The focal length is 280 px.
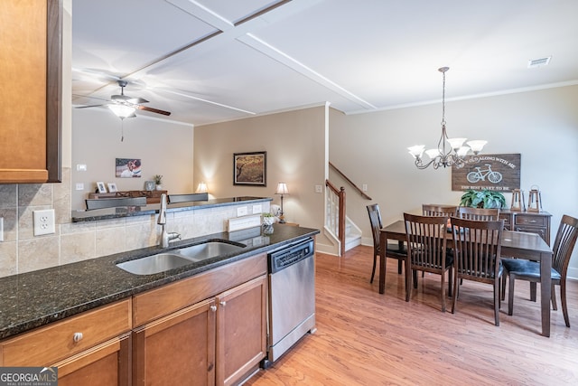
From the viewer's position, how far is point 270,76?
3654 millimetres

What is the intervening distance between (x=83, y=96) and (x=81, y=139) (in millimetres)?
1074

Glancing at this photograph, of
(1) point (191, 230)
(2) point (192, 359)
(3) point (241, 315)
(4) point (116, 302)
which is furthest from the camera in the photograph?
(1) point (191, 230)

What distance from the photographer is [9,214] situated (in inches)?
51.8

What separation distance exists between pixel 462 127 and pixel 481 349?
3.52 meters

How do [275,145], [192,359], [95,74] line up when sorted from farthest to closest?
[275,145], [95,74], [192,359]

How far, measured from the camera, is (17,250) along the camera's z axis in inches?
52.8

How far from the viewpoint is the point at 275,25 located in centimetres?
243

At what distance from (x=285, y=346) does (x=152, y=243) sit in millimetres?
1243

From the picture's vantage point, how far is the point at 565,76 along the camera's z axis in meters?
3.64

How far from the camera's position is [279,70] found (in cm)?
343

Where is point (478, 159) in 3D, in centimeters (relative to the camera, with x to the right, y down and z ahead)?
(299, -53, 450)

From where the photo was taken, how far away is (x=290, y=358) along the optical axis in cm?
218

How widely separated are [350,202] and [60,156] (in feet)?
17.0

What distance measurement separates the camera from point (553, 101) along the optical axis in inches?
156

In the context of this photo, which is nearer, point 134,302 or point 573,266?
point 134,302

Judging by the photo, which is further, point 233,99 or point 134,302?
point 233,99

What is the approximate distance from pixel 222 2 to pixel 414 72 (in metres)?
2.46

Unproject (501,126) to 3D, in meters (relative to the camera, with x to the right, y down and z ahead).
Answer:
(3.24, -1.02, 4.32)

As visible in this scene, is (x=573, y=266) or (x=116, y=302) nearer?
(x=116, y=302)

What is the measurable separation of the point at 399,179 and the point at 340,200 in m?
1.27

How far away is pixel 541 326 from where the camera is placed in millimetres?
2604

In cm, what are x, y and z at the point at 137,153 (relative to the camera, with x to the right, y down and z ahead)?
(-330, -87, 619)
